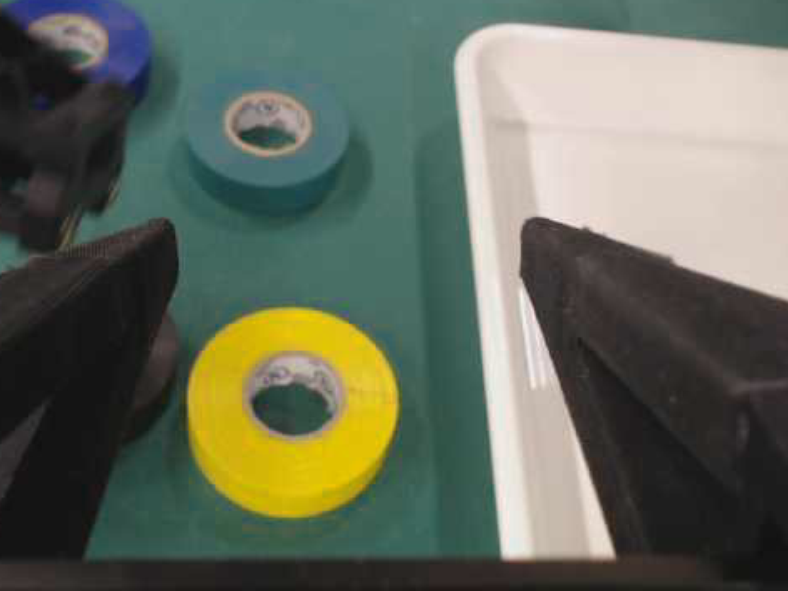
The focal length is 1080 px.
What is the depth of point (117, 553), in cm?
35.2
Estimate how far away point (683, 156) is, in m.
0.512
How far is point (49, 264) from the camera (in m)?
0.126
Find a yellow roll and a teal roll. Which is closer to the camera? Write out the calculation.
Yellow roll: at (281, 474), depth: about 36.0 cm
Teal roll: at (266, 132), depth: about 47.9 cm
Comparison: 36.0 < 47.9
Closer: yellow roll
